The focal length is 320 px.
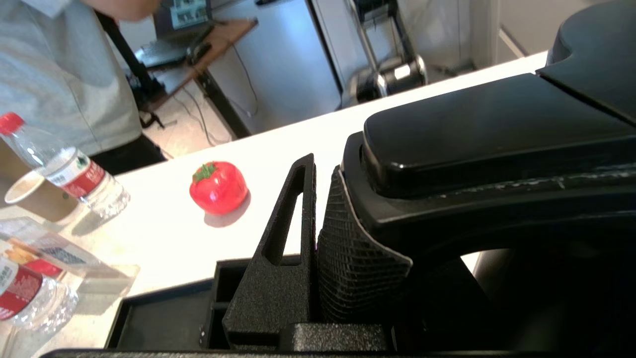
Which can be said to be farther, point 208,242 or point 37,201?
point 37,201

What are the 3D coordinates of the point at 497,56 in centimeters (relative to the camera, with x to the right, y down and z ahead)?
(72.0, -52.1, 128.9)

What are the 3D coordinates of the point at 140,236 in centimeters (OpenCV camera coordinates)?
(-28.6, 8.1, 50.9)

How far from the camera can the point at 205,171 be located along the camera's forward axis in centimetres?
45.1

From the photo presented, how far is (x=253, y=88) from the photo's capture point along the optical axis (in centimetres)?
184.9

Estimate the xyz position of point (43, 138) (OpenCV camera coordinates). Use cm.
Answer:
(-42.5, -7.2, 48.7)

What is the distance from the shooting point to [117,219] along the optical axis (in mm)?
557

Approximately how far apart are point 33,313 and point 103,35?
733mm

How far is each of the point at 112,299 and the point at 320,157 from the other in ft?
1.166

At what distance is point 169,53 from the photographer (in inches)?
46.81

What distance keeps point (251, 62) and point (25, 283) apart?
1533mm

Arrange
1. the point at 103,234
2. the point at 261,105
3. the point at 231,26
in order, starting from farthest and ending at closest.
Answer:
the point at 261,105
the point at 231,26
the point at 103,234

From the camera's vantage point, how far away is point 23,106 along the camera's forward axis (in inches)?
29.49

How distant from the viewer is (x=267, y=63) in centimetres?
172.2

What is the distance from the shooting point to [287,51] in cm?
166.3

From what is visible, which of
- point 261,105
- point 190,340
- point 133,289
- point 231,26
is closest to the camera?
point 190,340

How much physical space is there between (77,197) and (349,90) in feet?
4.344

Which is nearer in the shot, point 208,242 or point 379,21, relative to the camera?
point 208,242

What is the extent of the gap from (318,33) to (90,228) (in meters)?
1.362

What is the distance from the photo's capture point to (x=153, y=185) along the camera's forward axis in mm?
587

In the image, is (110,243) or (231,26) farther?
(231,26)

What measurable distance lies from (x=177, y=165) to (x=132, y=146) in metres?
0.478

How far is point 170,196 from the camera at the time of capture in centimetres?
55.0
